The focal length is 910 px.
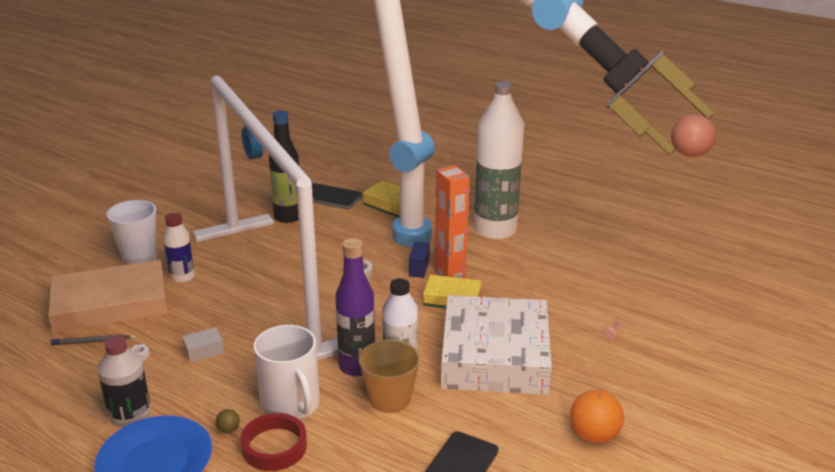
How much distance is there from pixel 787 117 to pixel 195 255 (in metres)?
1.546

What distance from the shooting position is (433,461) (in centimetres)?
127.8

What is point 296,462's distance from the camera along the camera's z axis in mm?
1287

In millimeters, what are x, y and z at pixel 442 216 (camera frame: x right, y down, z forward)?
(45, -34, 1626)

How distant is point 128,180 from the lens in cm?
202.9

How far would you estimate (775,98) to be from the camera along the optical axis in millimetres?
2455

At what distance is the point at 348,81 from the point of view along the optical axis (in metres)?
2.555

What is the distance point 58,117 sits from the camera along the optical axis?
7.638 feet

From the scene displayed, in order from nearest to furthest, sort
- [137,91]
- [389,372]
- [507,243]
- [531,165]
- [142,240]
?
1. [389,372]
2. [142,240]
3. [507,243]
4. [531,165]
5. [137,91]

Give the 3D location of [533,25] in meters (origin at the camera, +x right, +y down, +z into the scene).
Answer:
(0.382, -0.698, 2.995)

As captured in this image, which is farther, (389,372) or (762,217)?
(762,217)

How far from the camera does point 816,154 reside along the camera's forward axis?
2.157 m

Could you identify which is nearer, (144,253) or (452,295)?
(452,295)

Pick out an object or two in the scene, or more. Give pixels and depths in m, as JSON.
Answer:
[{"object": "bottle", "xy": [353, 310], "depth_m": 1.384}, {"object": "block", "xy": [418, 260], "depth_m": 1.675}]

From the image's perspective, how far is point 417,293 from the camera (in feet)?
5.418

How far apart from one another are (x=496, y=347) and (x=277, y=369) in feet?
1.140

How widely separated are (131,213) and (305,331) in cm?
55.8

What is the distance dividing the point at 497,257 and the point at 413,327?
38.7 cm
